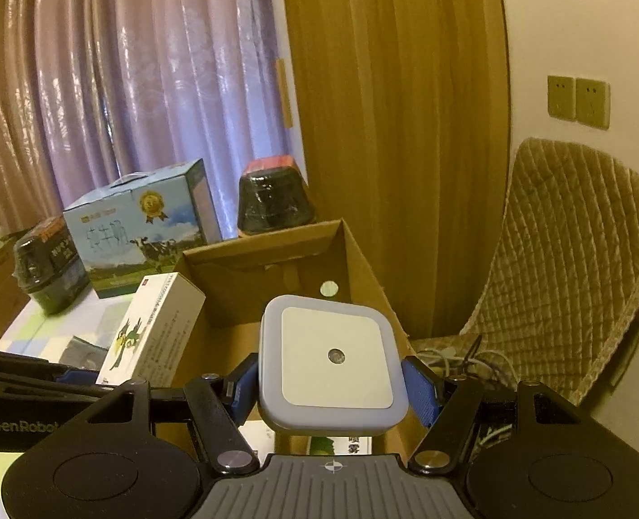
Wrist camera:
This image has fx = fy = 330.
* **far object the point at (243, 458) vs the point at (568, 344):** the point at (568, 344)
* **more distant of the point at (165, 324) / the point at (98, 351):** the point at (98, 351)
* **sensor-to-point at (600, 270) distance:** 0.41 m
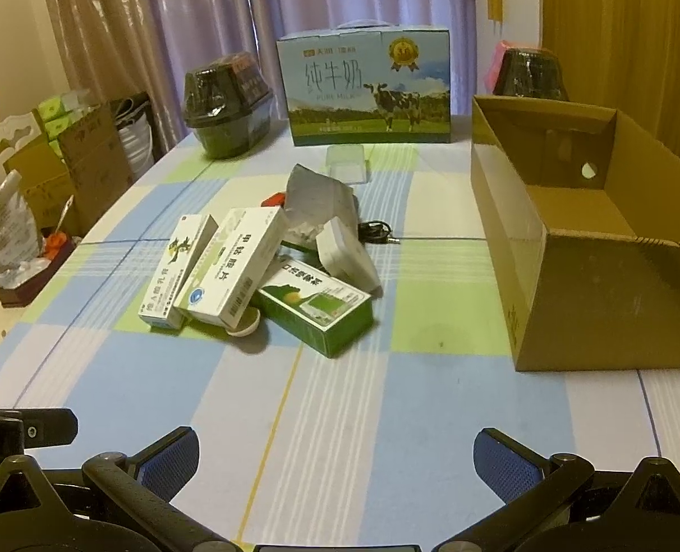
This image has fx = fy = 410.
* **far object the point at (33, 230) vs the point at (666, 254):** the point at (33, 230)
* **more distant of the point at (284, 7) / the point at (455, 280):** the point at (284, 7)
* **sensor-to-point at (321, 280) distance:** 0.38 m
